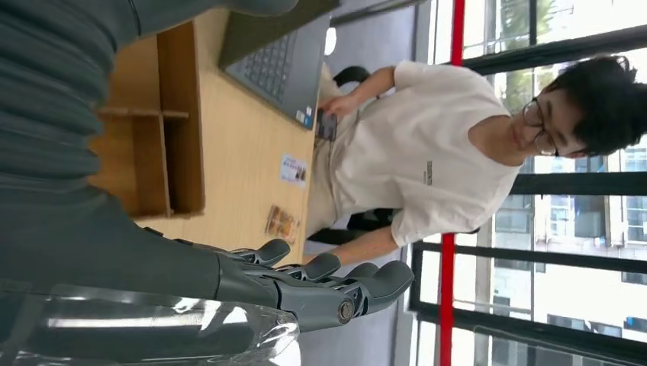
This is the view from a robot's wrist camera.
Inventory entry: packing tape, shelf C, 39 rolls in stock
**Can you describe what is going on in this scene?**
The view is turned sideways and shows a person with glasses and a white T-shirt sitting at a light wooden table beside large windows. On the table are a laptop, a wooden box with compartments, a small printed card and a small packet. Dark grey robotic arms and a hand reach in from the side, with a clear plastic object next to the hand.

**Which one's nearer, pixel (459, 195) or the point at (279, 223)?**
point at (279, 223)

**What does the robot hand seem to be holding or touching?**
Possibly the clear plastic object beside it

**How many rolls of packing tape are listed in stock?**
39 rolls

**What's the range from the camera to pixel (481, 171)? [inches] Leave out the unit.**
34.3

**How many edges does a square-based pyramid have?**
Eight edges

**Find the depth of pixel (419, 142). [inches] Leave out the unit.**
36.3

